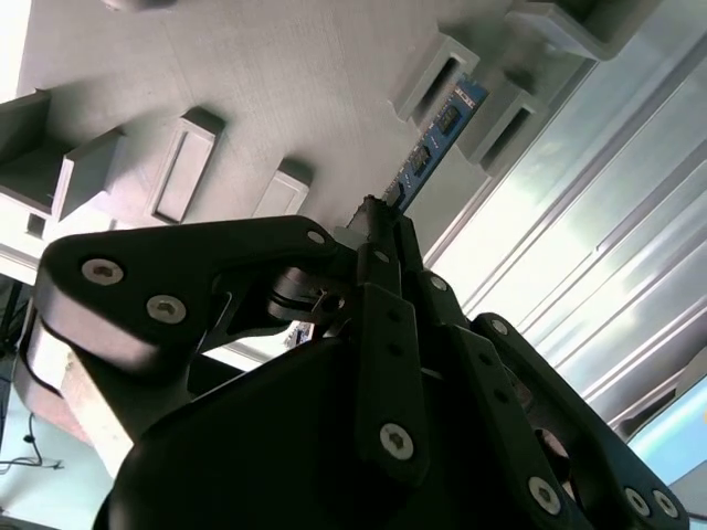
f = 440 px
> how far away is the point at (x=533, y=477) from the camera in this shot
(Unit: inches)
2.7 in.
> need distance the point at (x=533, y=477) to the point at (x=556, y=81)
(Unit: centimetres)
17.6 cm.
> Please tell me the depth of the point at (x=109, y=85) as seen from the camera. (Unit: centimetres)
19.3 cm.
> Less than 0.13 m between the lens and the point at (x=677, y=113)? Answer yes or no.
No.
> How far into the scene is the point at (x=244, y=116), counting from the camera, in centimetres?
19.9 cm.
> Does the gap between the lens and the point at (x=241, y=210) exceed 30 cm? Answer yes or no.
No.
